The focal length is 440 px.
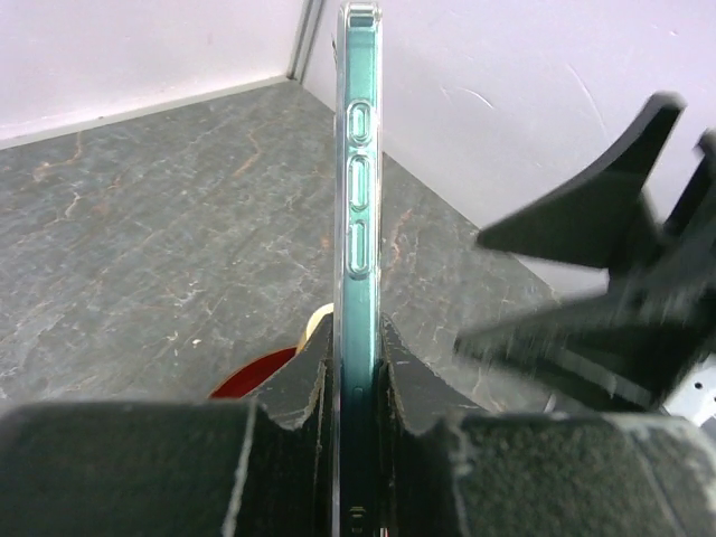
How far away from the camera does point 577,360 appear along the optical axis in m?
0.176

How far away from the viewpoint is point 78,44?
0.549m

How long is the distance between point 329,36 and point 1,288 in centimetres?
66.9

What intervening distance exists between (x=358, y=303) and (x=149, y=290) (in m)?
0.448

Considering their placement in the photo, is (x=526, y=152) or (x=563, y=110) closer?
(x=563, y=110)

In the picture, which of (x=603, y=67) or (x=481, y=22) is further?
(x=481, y=22)

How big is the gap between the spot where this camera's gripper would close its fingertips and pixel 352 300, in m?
0.050

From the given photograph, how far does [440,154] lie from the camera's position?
79.6 centimetres

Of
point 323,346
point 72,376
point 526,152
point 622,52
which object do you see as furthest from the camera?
point 526,152

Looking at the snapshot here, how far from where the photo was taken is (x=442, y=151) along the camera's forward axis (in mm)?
790

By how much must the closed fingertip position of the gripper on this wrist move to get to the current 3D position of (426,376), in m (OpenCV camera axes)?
(0.015, 0.004, -0.055)

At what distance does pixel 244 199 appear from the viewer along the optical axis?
0.615m

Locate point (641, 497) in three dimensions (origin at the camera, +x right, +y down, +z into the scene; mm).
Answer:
(19, 16, 30)

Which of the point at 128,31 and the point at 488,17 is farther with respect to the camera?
the point at 488,17

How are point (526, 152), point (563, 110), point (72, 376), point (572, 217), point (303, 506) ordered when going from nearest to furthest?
point (303, 506), point (572, 217), point (72, 376), point (563, 110), point (526, 152)

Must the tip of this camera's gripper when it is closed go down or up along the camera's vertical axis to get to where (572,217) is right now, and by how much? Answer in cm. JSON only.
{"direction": "up", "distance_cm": 4.8}

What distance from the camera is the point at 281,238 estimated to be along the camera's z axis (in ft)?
1.949

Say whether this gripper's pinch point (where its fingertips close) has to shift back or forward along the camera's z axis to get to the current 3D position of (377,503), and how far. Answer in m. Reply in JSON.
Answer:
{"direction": "back", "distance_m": 0.054}

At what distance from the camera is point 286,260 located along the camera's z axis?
0.576 meters

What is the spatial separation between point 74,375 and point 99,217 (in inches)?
7.91

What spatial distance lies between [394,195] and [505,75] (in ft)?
0.823

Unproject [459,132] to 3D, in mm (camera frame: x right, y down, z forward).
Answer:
(164, -238, 756)

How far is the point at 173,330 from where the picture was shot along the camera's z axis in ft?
1.518

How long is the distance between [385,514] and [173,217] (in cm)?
53.5

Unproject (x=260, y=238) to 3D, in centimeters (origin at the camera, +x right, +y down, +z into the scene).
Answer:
(-13.8, -4.1, 58.1)

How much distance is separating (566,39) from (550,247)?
496 mm

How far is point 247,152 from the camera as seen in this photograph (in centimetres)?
68.0
